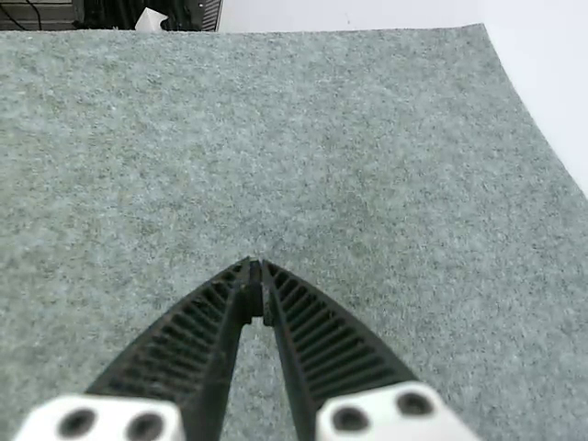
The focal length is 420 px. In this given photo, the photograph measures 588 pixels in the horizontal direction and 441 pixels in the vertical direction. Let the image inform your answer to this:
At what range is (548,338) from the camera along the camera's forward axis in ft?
0.765

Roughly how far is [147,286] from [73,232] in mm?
42

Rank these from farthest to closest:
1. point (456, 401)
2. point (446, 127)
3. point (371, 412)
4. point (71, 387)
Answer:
point (446, 127)
point (456, 401)
point (71, 387)
point (371, 412)

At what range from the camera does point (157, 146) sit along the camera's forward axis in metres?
0.226

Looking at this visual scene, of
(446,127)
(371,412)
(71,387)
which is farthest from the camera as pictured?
(446,127)

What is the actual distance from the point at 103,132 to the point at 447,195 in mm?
204

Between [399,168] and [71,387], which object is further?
[399,168]

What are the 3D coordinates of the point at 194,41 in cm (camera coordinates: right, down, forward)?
(-6.1, -11.0, 26.6)

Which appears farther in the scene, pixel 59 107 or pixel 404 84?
pixel 404 84

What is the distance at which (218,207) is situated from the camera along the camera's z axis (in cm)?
21.8

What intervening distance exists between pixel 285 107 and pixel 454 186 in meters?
0.119

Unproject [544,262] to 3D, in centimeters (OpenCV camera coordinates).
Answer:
(15.6, 2.9, 25.7)

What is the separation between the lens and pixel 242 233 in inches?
8.46

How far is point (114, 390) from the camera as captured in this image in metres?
0.081

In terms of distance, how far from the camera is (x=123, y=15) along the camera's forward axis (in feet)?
3.969

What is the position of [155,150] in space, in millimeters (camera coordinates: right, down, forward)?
(-72, -35, 224)

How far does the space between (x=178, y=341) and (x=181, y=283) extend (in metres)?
0.104

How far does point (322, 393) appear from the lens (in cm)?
8.3

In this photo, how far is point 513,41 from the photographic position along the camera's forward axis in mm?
334

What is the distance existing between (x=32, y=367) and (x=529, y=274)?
0.260m

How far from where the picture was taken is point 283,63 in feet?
0.915

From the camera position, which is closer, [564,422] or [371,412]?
[371,412]

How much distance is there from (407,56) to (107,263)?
25.2 cm
